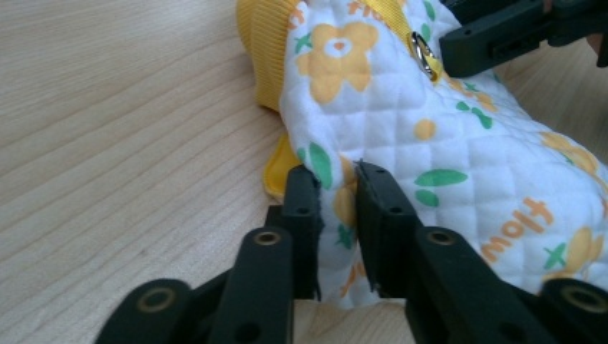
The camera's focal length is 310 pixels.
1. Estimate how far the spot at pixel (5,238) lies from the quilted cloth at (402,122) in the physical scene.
roughly 5.4 inches
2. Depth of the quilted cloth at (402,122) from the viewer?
roughly 3.7 inches
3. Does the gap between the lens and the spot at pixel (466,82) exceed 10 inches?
no
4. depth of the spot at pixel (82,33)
roughly 5.8 inches
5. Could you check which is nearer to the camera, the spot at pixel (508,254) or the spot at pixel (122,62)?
the spot at pixel (508,254)
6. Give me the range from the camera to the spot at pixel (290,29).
roughly 4.0 inches
